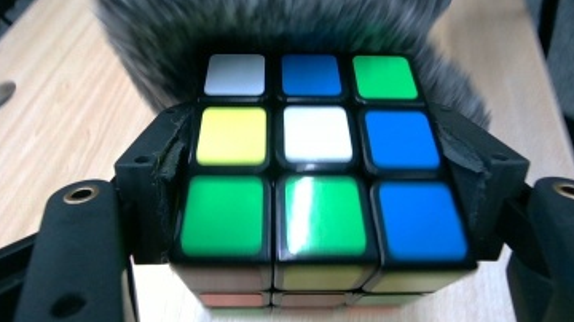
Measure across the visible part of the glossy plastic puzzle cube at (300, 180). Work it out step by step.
Real size ~ 6.3 cm
Opposite edges: (184, 180), (450, 180)
Size in pixels = 450 - 184 = 266 px
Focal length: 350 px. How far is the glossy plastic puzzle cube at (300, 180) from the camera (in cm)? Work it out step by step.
Depth = focal length * real size / size in pixels = 350 * 6.3 / 266 = 8.3 cm
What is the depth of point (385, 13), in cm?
11.6
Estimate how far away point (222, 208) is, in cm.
7.7
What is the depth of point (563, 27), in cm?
116.8
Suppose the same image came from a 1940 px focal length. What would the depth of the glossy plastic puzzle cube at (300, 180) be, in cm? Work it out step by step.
Depth = focal length * real size / size in pixels = 1940 * 6.3 / 266 = 45.9 cm
